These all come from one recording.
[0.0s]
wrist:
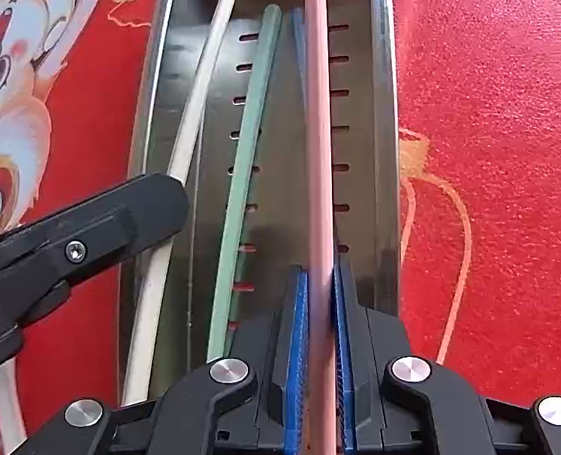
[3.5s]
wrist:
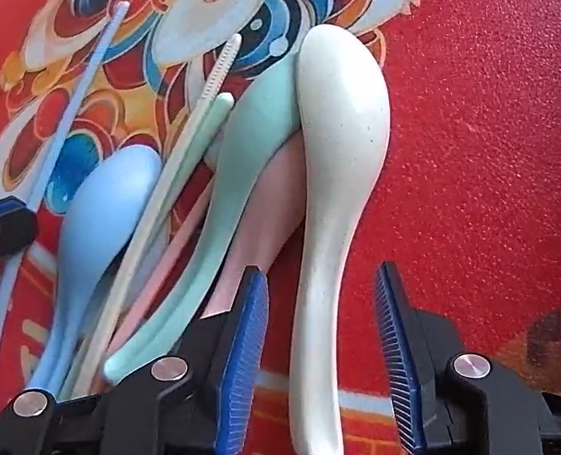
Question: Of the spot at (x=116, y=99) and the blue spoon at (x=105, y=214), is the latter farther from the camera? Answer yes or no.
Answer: no

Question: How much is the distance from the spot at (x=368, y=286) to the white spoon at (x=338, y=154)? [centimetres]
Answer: 4.6 centimeters

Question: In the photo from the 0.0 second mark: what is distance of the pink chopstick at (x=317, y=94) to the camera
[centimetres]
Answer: 12.4 centimeters

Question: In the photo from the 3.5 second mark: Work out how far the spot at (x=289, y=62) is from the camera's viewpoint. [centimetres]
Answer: 14.5 centimeters

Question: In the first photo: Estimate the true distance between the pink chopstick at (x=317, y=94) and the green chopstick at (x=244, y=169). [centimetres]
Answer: 7.4 centimeters

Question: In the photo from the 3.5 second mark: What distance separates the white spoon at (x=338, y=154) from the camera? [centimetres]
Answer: 13.6 centimeters

